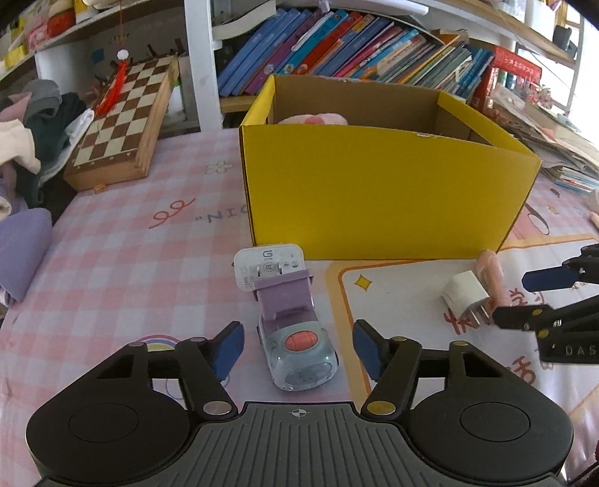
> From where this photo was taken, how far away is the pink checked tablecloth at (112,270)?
About 23.0 centimeters from the camera.
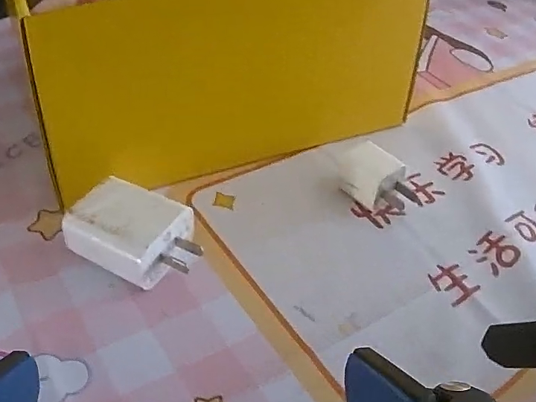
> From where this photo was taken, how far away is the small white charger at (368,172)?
About 29.7 centimeters from the camera.
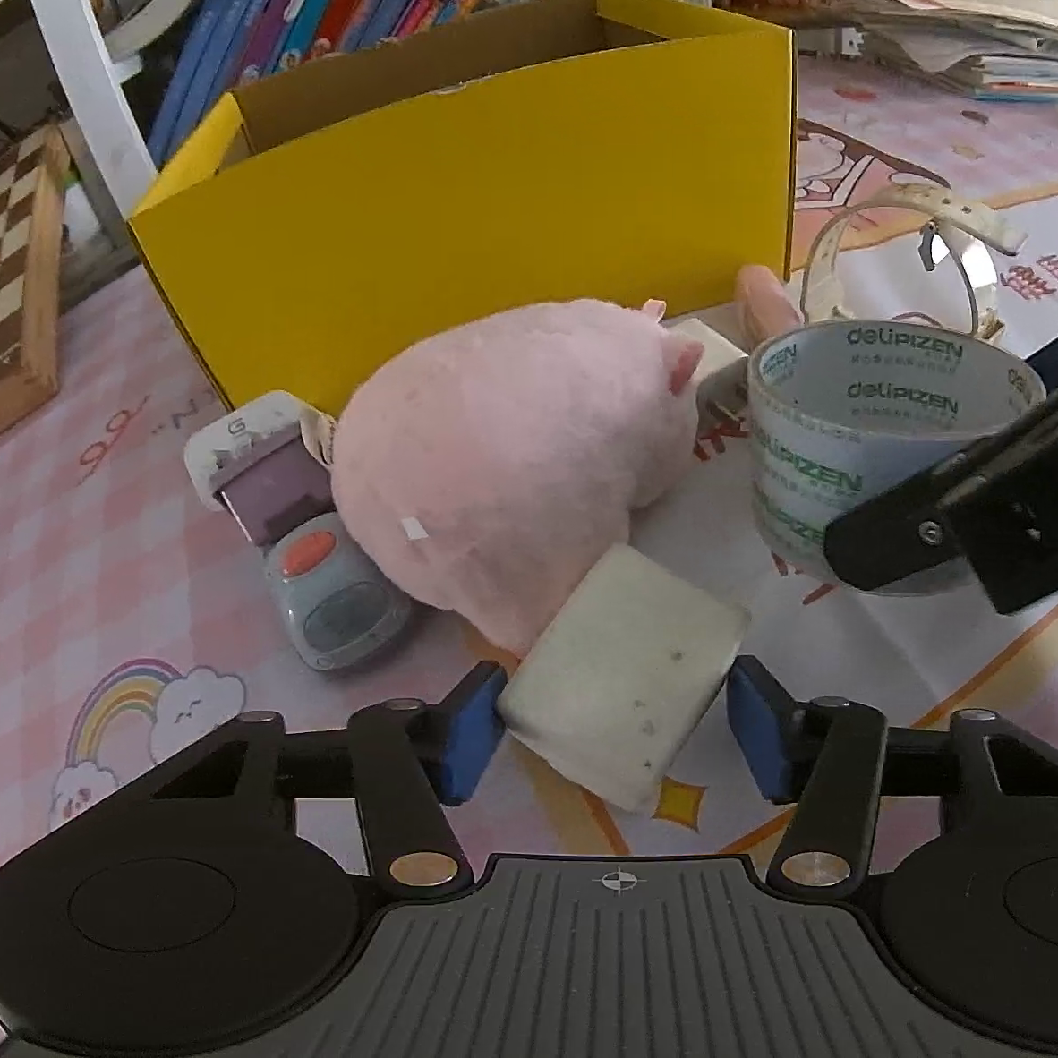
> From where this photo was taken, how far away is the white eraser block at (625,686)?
About 14.5 centimeters from the camera.
